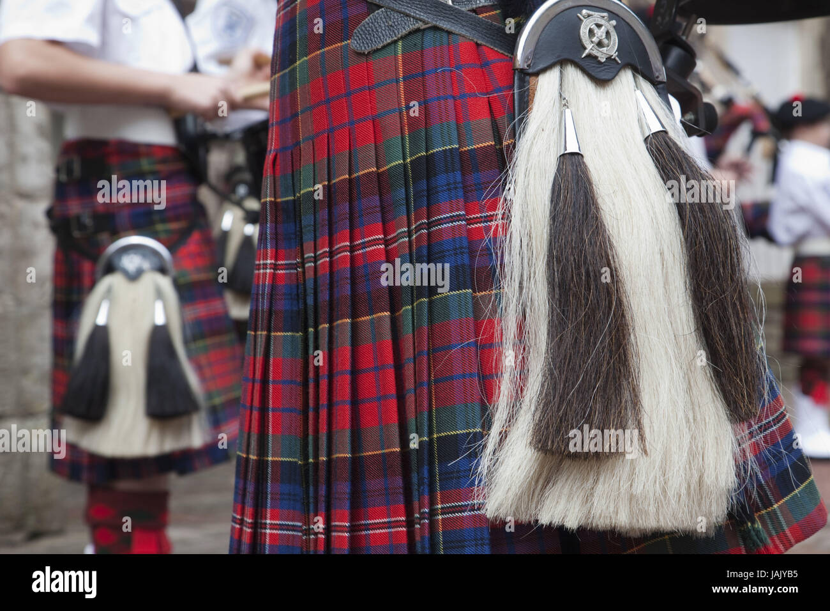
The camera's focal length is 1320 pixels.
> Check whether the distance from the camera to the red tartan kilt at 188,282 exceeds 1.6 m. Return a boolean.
True
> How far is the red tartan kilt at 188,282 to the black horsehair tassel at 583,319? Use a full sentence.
The segment joining the red tartan kilt at 188,282 and the black horsehair tassel at 583,319 has a length of 1.12 m.
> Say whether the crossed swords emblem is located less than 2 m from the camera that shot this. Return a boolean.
True
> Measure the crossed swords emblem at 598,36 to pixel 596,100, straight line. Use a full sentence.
Measured point to point, the crossed swords emblem at 598,36 and pixel 596,100 are 0.06 m apart.
